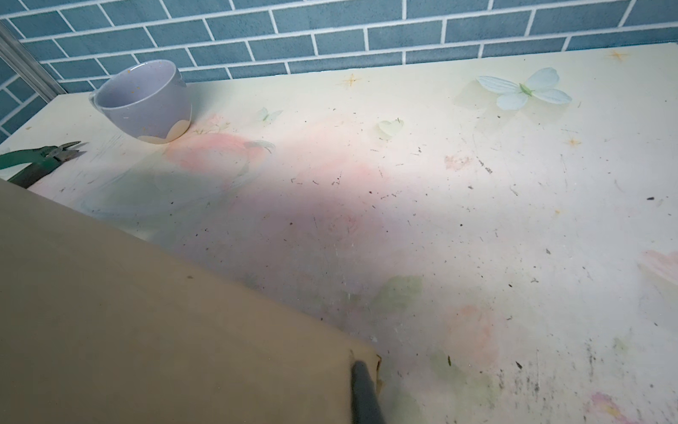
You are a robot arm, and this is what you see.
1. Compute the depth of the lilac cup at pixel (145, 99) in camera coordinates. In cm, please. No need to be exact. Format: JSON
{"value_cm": 39}
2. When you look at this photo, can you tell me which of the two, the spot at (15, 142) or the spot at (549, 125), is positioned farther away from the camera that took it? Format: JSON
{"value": "spot at (15, 142)"}
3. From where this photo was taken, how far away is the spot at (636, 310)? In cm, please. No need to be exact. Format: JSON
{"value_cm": 22}
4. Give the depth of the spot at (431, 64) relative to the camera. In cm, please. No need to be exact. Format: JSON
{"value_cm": 46}
